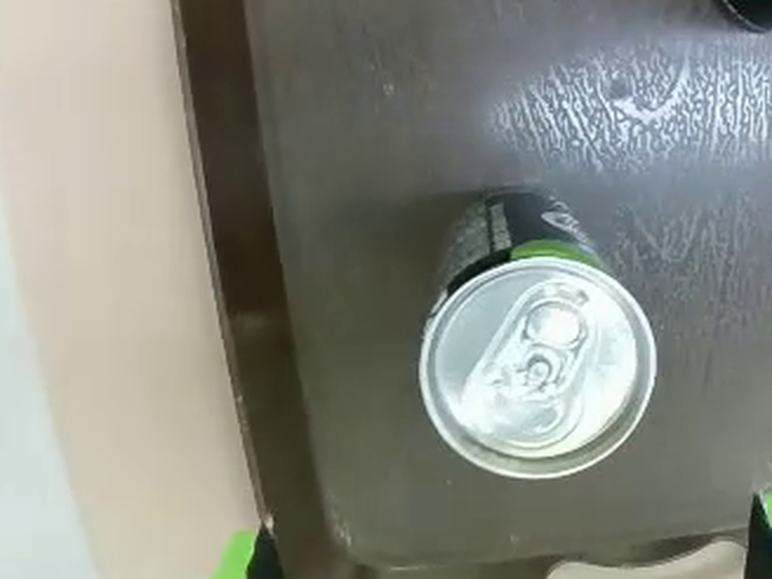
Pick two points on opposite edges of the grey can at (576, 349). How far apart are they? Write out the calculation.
Real span ~ 5.1 cm
Edge pixels: (433, 308), (655, 373)
Apparent span = sqrt((655 - 433)**2 + (373 - 308)**2) = 231 px
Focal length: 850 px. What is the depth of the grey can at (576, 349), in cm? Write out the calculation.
Distance = focal length * real span / apparent span = 850 * 5.1 / 231 = 18.8 cm
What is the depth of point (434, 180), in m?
0.30
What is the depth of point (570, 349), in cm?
18.3
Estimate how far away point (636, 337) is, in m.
0.18
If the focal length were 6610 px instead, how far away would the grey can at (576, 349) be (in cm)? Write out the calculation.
Distance = focal length * real span / apparent span = 6610 * 5.1 / 231 = 145.9 cm
